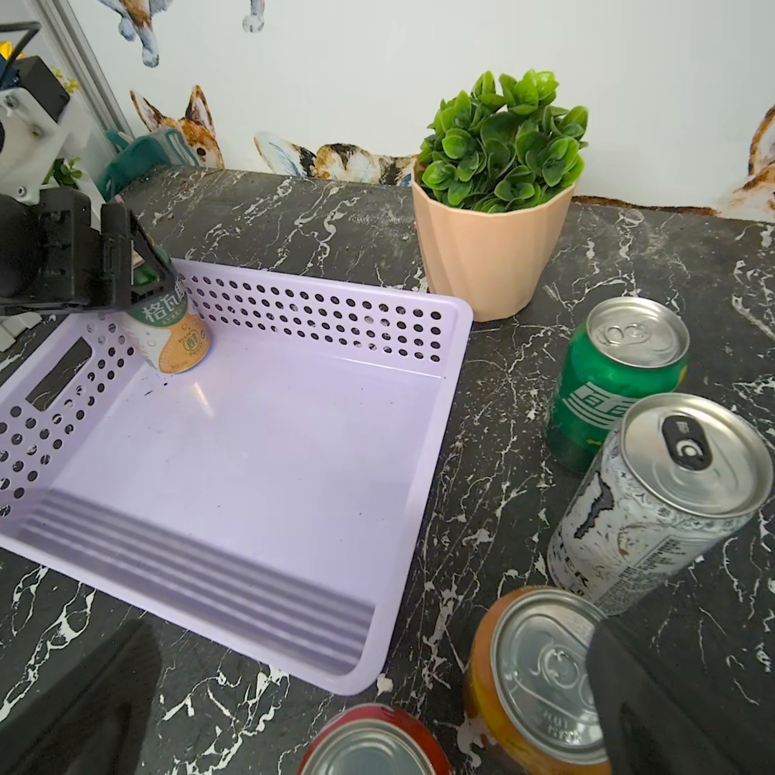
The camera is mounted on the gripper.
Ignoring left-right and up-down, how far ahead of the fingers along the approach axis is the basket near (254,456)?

Around 25 cm

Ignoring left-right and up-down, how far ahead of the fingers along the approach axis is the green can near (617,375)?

Around 16 cm

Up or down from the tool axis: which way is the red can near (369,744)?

Down

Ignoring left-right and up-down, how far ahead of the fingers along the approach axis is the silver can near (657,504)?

Around 7 cm

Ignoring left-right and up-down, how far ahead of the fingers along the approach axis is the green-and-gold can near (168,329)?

Around 32 cm

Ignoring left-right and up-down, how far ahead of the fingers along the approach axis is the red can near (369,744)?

Around 3 cm

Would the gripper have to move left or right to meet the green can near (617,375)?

Right

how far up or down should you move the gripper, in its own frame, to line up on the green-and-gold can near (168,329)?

Down by 4 cm

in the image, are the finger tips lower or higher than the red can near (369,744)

Higher

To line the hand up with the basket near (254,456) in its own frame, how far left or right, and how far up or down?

Left by 11 cm, down by 13 cm

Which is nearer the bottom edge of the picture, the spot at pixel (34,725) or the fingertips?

The spot at pixel (34,725)

